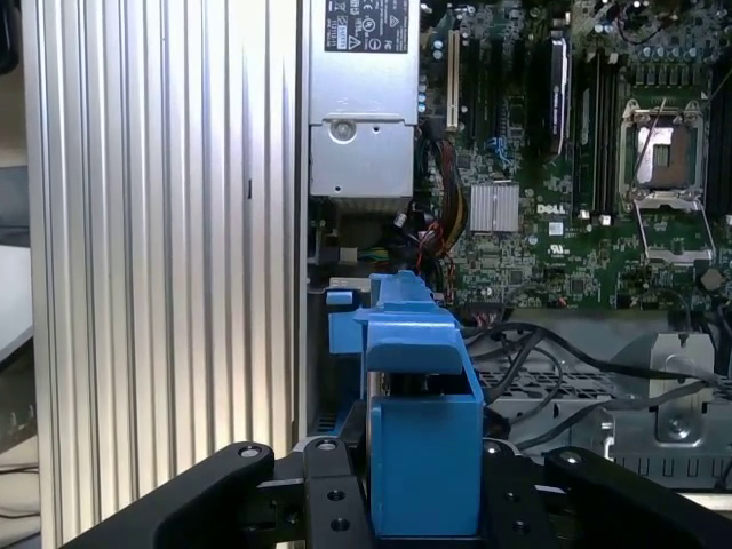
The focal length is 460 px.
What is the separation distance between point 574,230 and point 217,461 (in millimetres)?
399

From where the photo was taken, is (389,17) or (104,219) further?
(104,219)

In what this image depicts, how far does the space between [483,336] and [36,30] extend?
0.52 m

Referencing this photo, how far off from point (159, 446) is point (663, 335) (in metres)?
0.46

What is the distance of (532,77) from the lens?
399 millimetres

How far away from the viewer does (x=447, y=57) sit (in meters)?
0.40

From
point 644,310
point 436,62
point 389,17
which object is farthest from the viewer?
point 644,310

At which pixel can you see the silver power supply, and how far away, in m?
[360,127], 0.272 m

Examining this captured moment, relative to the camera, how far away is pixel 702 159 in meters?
0.41

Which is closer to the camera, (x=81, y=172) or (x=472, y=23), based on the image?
(x=472, y=23)

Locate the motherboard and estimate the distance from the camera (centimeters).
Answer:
(572,206), 41.5 centimeters

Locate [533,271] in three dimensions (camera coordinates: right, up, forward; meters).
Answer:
(0.156, 0.008, 0.419)

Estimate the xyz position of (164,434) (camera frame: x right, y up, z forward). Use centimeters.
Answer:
(-20.0, -15.3, 44.7)

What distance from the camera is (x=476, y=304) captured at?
41.8 centimetres

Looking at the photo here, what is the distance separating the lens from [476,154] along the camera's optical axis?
0.41 meters

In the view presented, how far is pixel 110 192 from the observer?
17.22 inches

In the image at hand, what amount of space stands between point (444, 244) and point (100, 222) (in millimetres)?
332

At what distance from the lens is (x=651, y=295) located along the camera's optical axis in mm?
420

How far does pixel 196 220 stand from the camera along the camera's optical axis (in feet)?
1.44
